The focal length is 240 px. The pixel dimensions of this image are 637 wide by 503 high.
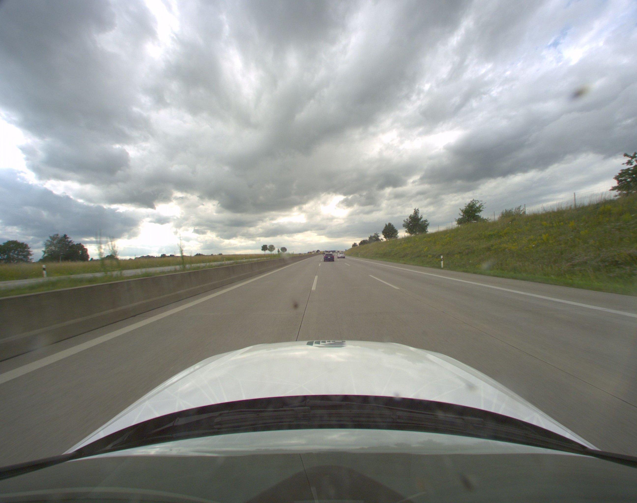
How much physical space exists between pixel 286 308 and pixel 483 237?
28127 mm

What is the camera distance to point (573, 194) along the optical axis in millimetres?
21279

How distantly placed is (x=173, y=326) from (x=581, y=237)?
76.4 ft

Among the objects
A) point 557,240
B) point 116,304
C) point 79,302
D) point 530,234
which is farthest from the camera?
point 530,234

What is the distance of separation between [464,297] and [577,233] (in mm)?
15906

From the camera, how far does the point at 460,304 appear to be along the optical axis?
6557mm

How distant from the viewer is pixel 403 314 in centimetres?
572

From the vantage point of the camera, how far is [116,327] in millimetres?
5071

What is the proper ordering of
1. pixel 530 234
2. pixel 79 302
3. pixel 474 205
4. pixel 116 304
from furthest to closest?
pixel 474 205, pixel 530 234, pixel 116 304, pixel 79 302

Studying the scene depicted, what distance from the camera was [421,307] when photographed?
636 cm

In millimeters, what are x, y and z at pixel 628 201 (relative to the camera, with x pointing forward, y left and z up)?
(17054, -21821, 3470)

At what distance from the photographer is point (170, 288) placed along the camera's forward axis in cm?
765

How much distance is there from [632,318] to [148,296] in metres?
11.5

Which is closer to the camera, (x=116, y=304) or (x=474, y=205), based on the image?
(x=116, y=304)

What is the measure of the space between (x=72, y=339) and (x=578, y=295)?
1316 cm

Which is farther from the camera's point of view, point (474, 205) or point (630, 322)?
point (474, 205)

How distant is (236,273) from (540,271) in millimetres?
18084

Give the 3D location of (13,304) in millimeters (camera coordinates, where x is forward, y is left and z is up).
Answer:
(3778, 4910, -850)

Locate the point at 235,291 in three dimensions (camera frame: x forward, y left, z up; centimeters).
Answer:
(959, 352, -166)

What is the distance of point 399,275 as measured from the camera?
49.6ft

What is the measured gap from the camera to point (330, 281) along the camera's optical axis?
12.2 meters

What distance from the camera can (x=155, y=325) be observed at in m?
5.21

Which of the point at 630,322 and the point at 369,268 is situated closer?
the point at 630,322
